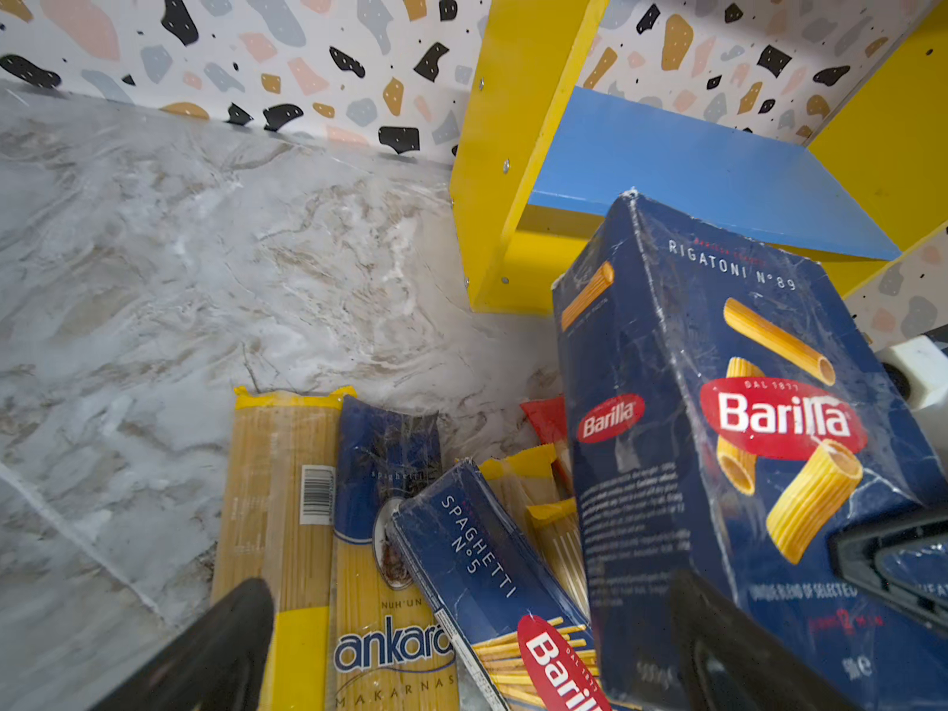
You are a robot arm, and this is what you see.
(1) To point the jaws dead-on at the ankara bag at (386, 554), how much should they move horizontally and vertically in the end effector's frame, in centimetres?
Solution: Left 5.6 cm and down 13.1 cm
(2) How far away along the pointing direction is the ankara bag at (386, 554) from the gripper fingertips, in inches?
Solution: 5.0 in
